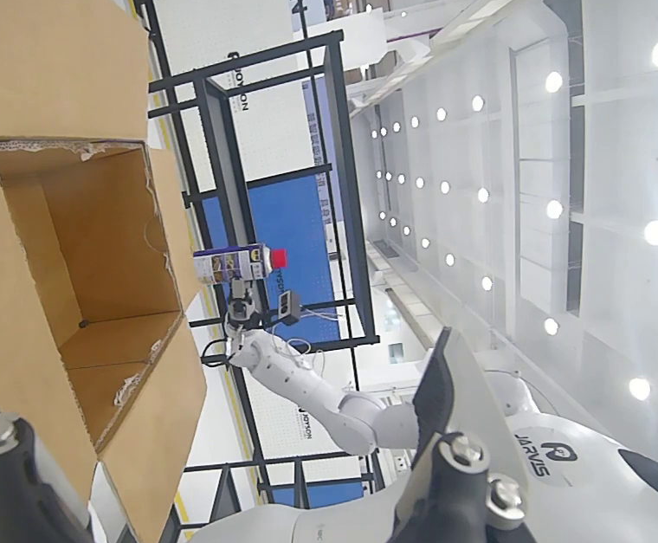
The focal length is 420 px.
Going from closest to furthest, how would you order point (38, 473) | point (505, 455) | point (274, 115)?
point (38, 473) → point (505, 455) → point (274, 115)

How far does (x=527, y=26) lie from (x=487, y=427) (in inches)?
231.19

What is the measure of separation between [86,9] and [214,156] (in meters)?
0.819

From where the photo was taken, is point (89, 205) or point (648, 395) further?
point (648, 395)

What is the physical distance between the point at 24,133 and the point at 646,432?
5.921 m

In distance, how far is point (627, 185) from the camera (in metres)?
4.688

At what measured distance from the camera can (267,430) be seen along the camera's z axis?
3.743m

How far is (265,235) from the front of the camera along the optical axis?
11.121 feet

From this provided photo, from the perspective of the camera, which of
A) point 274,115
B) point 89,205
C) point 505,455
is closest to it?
point 505,455

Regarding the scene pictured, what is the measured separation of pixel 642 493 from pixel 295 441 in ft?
11.944

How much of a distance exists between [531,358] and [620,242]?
168.8 centimetres

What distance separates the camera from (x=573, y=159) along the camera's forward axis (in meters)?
5.007

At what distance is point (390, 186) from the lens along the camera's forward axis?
6.804 metres

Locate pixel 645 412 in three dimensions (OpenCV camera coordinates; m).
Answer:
(3.278, 1.468, 4.727)

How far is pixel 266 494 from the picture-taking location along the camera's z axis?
12.086ft

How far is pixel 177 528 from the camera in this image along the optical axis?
1840mm

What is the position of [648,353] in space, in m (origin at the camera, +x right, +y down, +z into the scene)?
(3.267, 0.855, 4.769)

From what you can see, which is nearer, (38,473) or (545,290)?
(38,473)

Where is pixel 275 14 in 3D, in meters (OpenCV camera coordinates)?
(-0.370, -1.793, 3.016)

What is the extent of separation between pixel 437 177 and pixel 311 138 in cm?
369.9

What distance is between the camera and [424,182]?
21.810 feet

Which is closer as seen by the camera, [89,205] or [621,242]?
[89,205]

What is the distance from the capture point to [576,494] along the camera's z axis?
1.428ft
